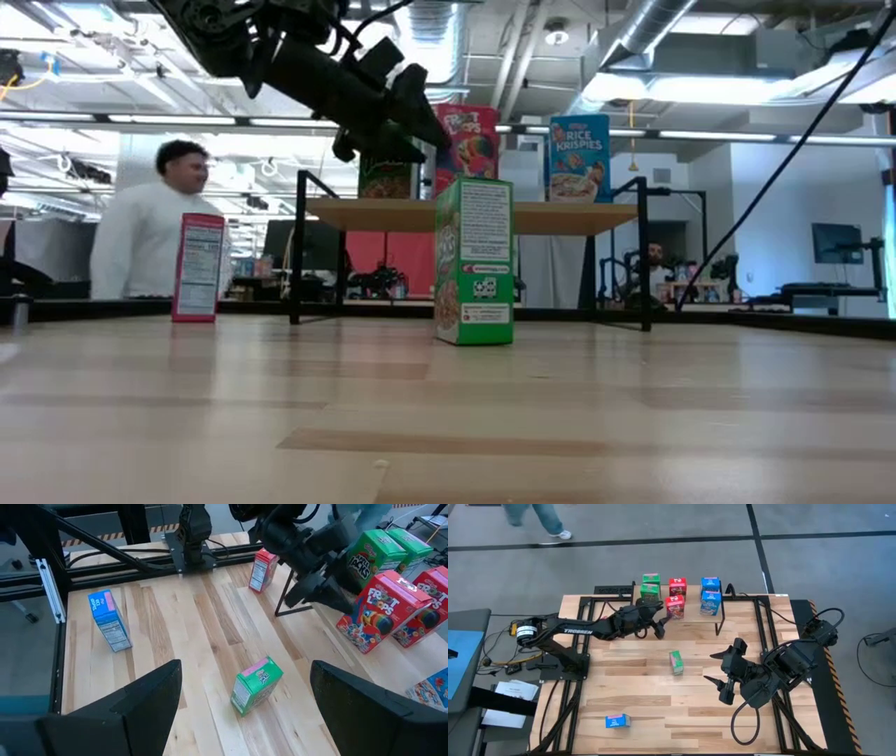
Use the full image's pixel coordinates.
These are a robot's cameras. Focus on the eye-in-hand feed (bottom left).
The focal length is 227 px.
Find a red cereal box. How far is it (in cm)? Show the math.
Position in the image: (384, 612)
Edge pixels: (351, 641), (409, 583)
Apparent size = sqrt((409 - 351)^2 + (641 - 583)^2) = 82 px
Actual size ≈ 12.7 cm
Depth = focal length * actual size / apparent size = 227 * 12.7 / 82 = 35.2 cm
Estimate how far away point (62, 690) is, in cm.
46.0
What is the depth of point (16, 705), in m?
0.46
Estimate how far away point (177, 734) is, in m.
0.43
